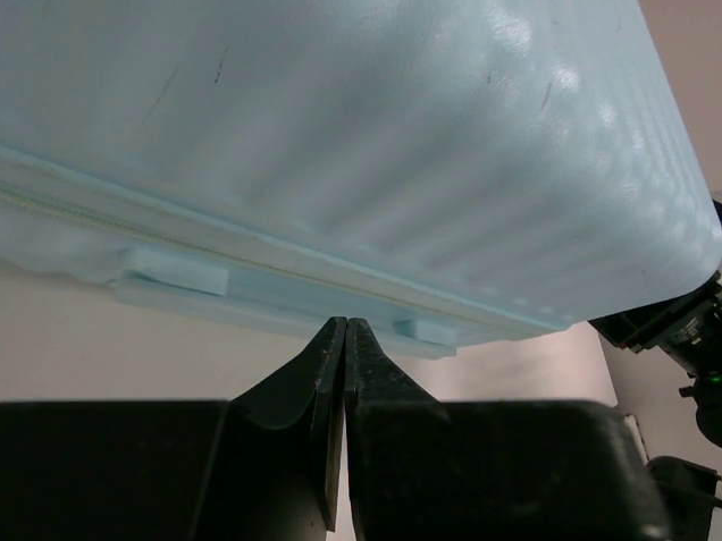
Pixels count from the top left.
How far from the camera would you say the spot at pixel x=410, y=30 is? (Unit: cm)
Roughly 10.9 cm.
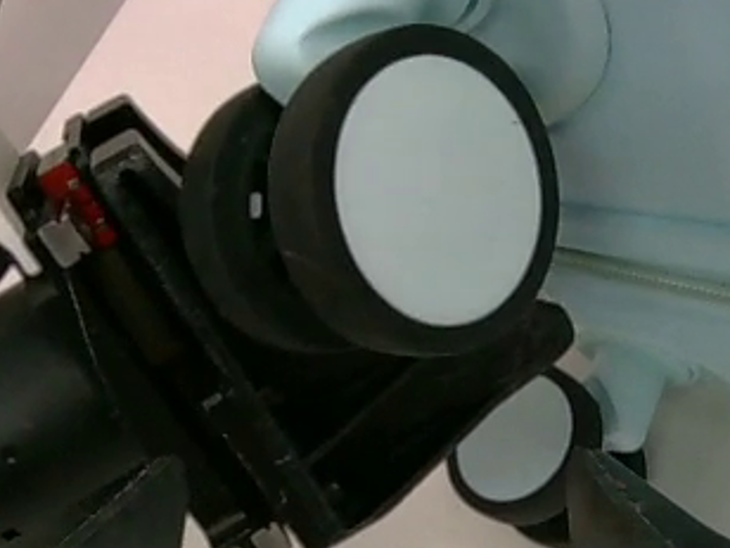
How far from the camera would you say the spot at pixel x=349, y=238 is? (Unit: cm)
Roughly 16.0 cm.
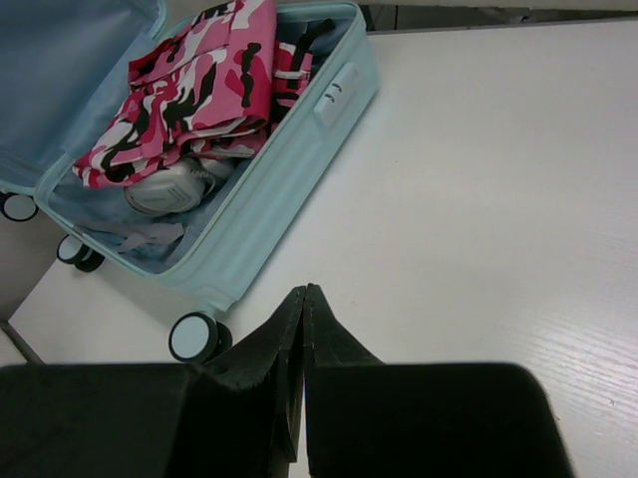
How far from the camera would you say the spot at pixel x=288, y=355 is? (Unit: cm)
Roughly 8.3 cm.
